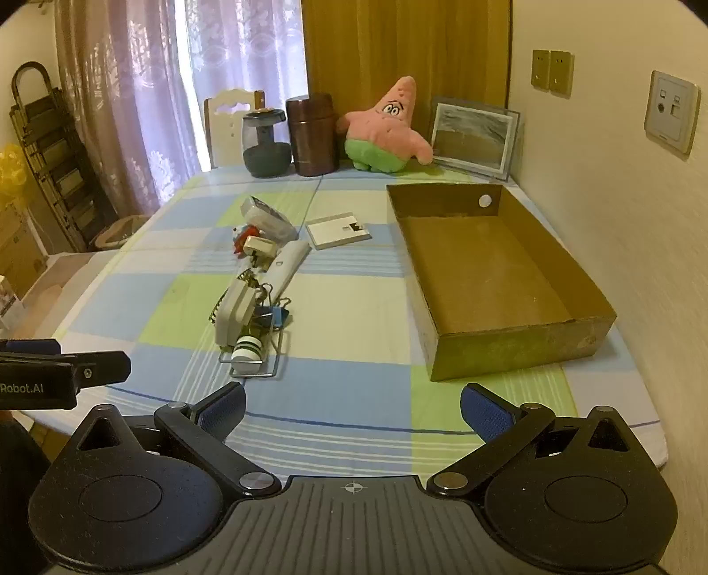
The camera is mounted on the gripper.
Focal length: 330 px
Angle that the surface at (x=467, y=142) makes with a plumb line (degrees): 14 degrees
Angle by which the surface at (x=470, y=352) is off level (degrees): 89 degrees
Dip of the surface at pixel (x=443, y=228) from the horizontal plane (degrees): 1 degree
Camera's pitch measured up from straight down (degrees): 50 degrees
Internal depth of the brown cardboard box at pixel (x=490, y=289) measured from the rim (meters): 0.06m
